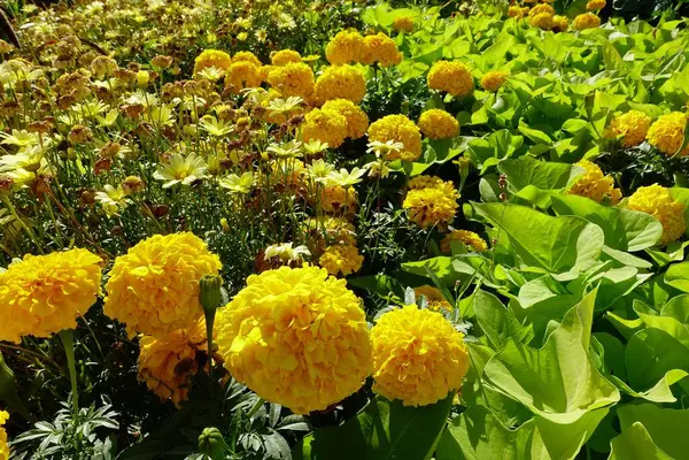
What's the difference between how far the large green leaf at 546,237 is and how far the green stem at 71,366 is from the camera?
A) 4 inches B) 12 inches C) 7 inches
C) 7 inches

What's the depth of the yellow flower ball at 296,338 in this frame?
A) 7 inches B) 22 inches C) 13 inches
B) 22 inches

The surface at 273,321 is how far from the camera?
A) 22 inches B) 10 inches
A) 22 inches

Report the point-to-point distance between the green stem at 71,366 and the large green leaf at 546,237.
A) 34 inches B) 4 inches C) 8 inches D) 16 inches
D) 16 inches

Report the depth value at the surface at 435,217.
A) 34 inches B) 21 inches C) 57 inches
A) 34 inches

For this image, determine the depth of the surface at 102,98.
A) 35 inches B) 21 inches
A) 35 inches

